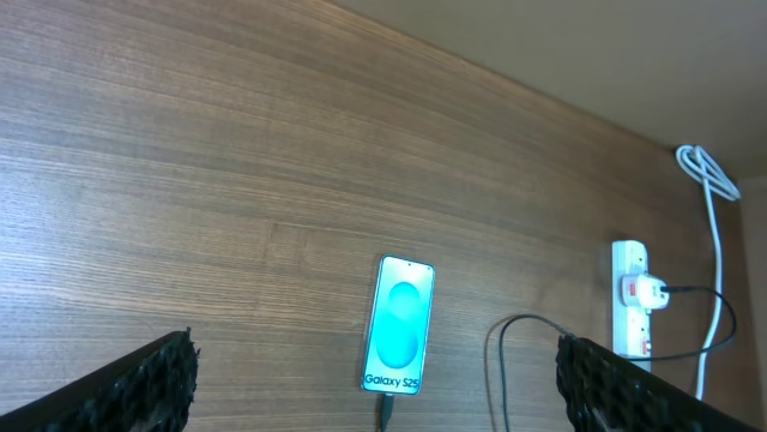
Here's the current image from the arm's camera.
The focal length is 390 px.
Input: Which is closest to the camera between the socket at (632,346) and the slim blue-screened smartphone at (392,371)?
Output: The slim blue-screened smartphone is the nearer one.
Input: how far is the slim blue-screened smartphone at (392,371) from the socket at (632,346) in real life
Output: They're about 391 millimeters apart.
